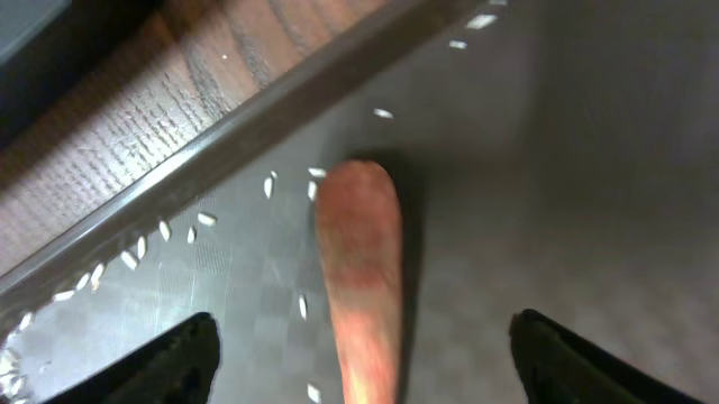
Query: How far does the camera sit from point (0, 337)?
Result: ~13.7cm
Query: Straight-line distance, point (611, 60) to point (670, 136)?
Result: ~3.6cm
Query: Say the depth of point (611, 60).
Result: ~11.9cm
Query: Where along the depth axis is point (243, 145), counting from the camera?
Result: ~12.1cm
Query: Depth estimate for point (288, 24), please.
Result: ~11.4cm
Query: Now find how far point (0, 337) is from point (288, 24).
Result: ~15.8cm
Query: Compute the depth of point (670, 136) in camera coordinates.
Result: ~12.6cm
